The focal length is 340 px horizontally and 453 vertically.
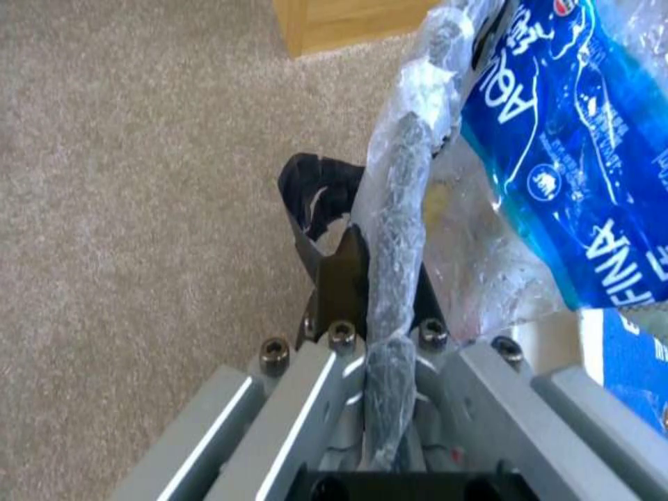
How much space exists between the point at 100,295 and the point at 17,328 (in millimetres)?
73

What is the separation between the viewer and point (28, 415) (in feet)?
1.03

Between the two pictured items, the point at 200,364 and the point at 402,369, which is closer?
the point at 402,369

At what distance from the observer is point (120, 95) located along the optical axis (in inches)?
16.20

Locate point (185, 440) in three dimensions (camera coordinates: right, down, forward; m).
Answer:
(-0.029, 0.028, 0.067)

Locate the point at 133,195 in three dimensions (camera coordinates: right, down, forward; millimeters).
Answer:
(-227, -48, 385)

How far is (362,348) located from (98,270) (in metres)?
0.37

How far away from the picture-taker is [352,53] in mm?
506

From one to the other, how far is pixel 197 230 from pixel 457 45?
33.7 cm

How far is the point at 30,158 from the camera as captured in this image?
371 mm

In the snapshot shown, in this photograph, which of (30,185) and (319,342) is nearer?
(319,342)

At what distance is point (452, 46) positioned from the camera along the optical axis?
0.12m

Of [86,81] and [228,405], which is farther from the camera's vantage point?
[86,81]

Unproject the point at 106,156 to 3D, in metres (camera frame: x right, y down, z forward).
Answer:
(-0.261, -0.083, 0.389)

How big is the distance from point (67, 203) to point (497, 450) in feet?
1.46

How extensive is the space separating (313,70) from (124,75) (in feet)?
0.80

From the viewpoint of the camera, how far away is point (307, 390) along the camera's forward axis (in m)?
0.08

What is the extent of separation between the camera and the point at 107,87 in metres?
0.41

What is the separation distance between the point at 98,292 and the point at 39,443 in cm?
11.3

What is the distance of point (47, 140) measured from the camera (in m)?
0.38

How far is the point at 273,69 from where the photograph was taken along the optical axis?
0.47 metres

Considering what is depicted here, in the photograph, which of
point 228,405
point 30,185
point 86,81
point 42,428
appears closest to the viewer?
point 228,405

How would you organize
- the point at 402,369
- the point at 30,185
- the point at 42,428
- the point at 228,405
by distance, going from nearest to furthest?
the point at 228,405 → the point at 402,369 → the point at 42,428 → the point at 30,185
